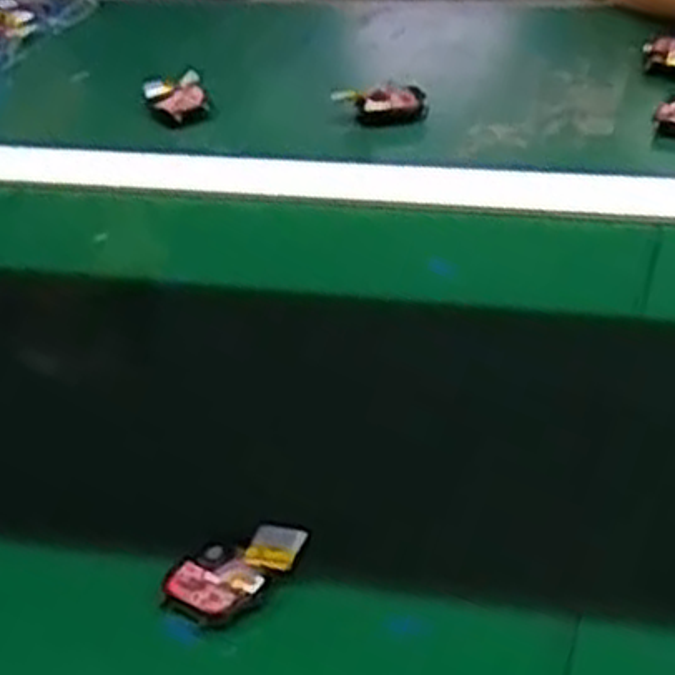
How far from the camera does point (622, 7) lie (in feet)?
3.021

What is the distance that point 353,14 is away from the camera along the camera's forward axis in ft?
3.103

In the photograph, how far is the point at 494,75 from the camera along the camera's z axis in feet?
2.797

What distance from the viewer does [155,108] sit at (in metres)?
0.853

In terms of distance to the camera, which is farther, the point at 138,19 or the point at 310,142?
the point at 138,19

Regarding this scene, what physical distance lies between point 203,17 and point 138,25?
55 mm

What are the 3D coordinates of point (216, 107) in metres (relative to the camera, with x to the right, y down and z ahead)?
(-0.081, -0.155, 0.850)

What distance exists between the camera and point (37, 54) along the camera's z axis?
985 mm

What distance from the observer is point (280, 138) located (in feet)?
2.729

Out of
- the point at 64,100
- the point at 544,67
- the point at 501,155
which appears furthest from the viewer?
the point at 64,100

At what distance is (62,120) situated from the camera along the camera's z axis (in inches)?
36.61

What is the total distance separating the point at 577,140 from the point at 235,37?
0.289 metres

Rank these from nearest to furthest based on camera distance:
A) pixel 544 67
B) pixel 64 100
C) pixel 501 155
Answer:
pixel 501 155
pixel 544 67
pixel 64 100

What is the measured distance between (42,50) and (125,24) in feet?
0.232

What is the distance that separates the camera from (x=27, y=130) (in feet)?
3.044

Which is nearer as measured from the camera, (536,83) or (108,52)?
(536,83)

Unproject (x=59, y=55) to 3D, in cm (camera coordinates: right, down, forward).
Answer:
(-21.4, -21.7, 98.3)

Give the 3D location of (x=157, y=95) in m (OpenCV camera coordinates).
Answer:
(-0.120, -0.162, 0.848)

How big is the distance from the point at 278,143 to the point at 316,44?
0.107 m

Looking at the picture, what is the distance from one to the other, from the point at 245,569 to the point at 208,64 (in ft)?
1.557

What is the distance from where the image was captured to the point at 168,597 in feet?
1.615

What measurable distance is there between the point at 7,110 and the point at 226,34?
6.66 inches

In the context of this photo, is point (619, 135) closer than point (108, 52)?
Yes
